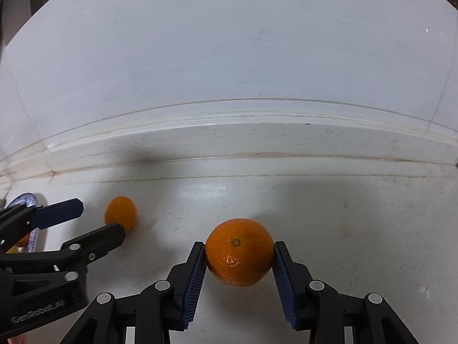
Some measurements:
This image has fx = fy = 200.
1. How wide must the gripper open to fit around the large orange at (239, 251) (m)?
Best guess: 0.038 meters.
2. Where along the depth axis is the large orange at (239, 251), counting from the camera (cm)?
Depth: 10.1 centimeters.
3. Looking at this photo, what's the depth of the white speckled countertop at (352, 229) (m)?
Close to 0.161 meters.
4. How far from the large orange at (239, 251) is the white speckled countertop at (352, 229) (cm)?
Roughly 11.7 centimeters in a straight line.
